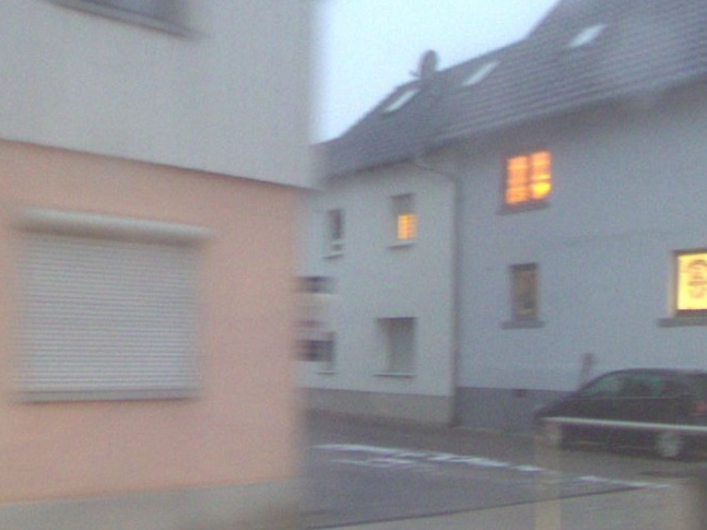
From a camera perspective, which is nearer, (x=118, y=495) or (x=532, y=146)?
(x=118, y=495)

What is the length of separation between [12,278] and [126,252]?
98cm

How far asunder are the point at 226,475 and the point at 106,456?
1.23 m

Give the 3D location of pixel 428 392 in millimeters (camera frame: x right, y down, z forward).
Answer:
(1738, 2966, 26537)

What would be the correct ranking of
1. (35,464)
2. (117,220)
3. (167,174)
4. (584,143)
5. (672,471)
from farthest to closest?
(584,143) → (672,471) → (167,174) → (117,220) → (35,464)

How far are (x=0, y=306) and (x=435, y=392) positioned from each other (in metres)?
19.8

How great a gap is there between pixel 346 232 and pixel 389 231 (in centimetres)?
194

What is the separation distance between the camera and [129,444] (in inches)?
314

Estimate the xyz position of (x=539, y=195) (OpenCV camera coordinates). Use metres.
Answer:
(3.83, -1.37, 24.30)

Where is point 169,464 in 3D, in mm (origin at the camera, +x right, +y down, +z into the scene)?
(-1431, 1489, 8253)

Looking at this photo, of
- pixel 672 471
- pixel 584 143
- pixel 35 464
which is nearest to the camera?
pixel 35 464

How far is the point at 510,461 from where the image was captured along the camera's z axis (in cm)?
1550

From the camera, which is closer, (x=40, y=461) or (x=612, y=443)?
(x=40, y=461)

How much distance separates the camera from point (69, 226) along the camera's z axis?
7539 mm

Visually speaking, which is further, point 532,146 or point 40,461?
point 532,146

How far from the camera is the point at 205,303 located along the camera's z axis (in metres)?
8.64

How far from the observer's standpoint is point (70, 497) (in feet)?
24.5

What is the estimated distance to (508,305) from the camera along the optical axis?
24814mm

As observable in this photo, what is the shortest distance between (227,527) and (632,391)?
11918mm

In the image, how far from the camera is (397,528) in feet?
30.7

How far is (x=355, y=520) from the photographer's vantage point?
960cm

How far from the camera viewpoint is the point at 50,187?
754 cm

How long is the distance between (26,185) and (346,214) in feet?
73.8
